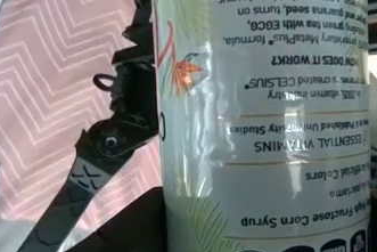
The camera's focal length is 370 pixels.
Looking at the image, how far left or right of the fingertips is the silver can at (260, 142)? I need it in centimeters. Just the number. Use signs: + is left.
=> 0.5
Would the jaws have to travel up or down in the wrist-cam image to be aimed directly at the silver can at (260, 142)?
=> up
